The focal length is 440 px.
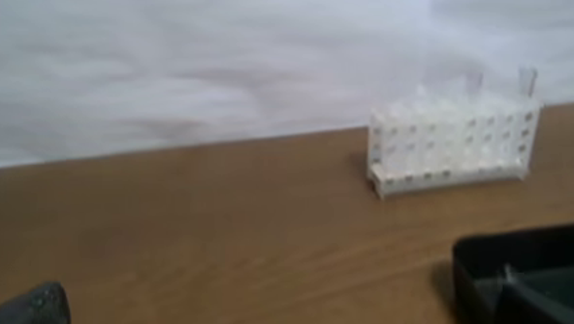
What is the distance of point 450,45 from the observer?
62.0 centimetres

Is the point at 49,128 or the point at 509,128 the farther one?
the point at 49,128

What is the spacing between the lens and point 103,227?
47.1 cm

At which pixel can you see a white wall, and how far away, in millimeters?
[193,15], 551 millimeters

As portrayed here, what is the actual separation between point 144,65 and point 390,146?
0.336 meters

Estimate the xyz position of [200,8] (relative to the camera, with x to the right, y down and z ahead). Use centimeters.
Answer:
(-11.1, -19.5, 54.8)

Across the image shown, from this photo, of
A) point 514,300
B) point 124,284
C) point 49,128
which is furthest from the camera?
point 49,128

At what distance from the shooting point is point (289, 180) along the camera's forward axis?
538mm

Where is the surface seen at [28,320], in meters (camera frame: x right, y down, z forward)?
(-0.051, 0.031, 0.085)

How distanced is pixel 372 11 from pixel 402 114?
0.192m

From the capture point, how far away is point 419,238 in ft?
1.410

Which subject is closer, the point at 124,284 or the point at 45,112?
the point at 124,284

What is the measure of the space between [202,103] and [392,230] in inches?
12.52

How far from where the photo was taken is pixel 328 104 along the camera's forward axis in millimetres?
639

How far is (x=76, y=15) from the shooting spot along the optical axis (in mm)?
530

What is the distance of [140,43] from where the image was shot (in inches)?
21.99

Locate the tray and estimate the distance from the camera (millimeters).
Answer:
(557, 238), 368 millimeters

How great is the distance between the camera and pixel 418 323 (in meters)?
0.341

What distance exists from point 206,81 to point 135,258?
0.269 meters
